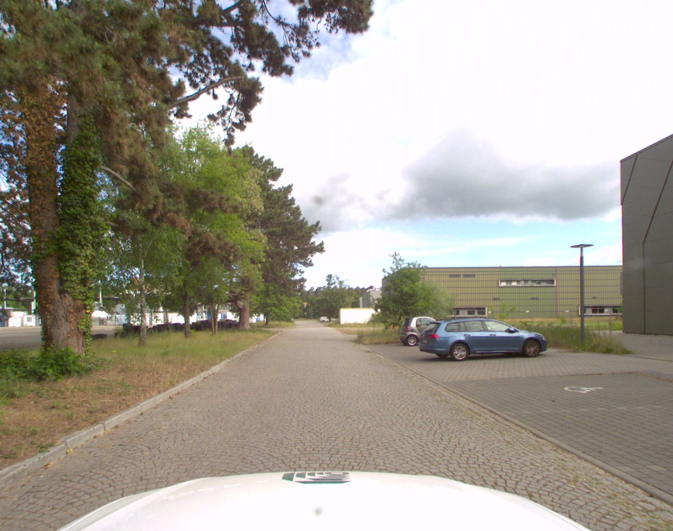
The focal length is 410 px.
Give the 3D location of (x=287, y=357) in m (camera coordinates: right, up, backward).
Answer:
(-1.92, -3.52, -15.48)

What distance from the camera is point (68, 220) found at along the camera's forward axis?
851 centimetres

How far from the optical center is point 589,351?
15530mm

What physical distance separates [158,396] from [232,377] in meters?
3.15

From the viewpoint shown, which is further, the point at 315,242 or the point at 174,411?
the point at 315,242

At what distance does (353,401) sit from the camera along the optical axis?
7101 mm

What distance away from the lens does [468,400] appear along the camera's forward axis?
784 cm

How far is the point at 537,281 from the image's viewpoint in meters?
80.3

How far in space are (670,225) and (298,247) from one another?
2354 centimetres

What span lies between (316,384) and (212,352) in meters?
6.45

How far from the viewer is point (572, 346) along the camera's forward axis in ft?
54.9

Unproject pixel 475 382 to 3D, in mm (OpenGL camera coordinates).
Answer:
(3319, -2796, -9873)

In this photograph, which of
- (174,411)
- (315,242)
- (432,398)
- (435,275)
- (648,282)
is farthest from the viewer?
(435,275)

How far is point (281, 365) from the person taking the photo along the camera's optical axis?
12805mm

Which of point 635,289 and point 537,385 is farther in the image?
point 635,289

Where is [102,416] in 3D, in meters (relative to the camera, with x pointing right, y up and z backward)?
(-3.44, -2.18, -5.58)

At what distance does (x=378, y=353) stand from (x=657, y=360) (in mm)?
9703

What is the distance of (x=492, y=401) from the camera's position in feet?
25.1

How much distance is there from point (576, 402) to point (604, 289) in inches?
3406

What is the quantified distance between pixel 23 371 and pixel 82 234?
2.97 m

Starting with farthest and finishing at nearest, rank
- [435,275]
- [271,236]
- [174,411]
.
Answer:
[435,275], [271,236], [174,411]

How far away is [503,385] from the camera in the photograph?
30.2ft

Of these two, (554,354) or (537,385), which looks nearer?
(537,385)
